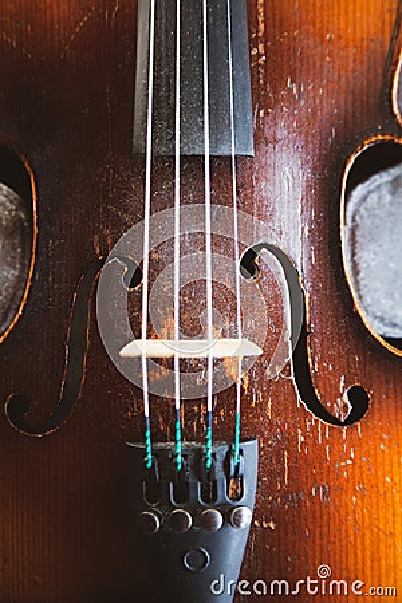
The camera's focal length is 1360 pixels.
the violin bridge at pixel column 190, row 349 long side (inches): 2
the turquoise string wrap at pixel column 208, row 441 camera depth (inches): 18
